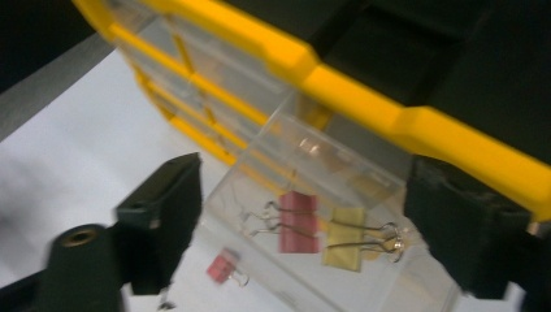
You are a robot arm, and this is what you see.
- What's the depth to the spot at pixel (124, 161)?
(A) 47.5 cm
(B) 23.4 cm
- A
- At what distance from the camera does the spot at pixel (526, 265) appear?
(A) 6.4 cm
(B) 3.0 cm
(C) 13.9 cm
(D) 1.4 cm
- A
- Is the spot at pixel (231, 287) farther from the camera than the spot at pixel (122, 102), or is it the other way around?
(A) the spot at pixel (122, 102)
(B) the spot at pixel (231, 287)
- A
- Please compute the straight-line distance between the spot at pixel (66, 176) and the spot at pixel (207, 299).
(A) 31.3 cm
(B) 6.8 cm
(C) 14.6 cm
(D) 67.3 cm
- A
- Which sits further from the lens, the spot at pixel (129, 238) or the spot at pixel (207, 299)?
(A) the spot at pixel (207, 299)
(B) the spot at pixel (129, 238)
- A
